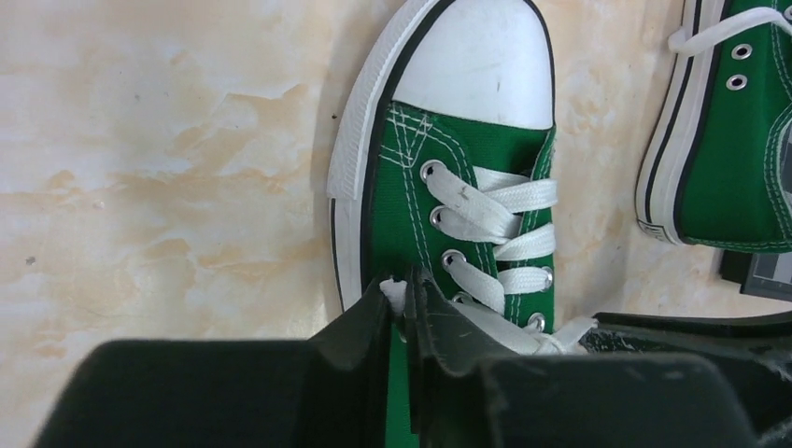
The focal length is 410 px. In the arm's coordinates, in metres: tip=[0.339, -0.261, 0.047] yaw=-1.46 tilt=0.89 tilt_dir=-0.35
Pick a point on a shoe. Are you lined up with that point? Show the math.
Shoe: pixel (441, 187)
Going straight down, the gripper lands at: (369, 262)
Gap right in the image ~ 0.007 m
Gap up in the image ~ 0.033 m
Image right, in the arm's axes = (cos(yaw), sin(yaw)) = (cos(-1.46), sin(-1.46)) = (0.111, -0.994)
Image up, in the arm's axes = (-sin(yaw), cos(yaw)) = (0.994, 0.111)
Move = gap right * image right + gap up * image up = 0.007 * (0.111, -0.994) + 0.033 * (0.994, 0.111) = (0.034, -0.003) m
Target = tip + move = (0.339, -0.261) + (0.034, -0.003) = (0.373, -0.264) m
Length of the move = sqrt(0.034**2 + (-0.003)**2) = 0.034 m
Lined up (within 0.02 m)? 0.034 >= 0.02, so no
